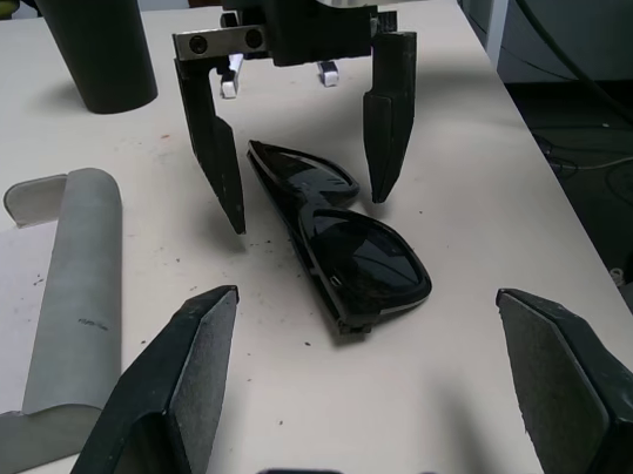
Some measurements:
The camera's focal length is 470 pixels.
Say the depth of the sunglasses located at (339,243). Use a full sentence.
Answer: Seen from the camera, the sunglasses located at (339,243) lies at a depth of 189 millimeters.
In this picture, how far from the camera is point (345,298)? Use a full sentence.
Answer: From where the picture was taken, point (345,298) is about 164 millimeters away.
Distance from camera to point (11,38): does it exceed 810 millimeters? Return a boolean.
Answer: false
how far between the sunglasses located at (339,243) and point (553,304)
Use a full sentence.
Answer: A straight line from the sunglasses located at (339,243) to point (553,304) would be 101 millimeters long.
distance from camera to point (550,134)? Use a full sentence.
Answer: Point (550,134) has a depth from the camera of 1670 millimeters.
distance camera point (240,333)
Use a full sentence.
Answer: The z-distance from the camera to point (240,333) is 178 millimeters.
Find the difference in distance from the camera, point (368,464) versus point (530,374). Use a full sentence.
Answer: Taking point (530,374) as the reference, point (368,464) is farther away by 36 millimeters.
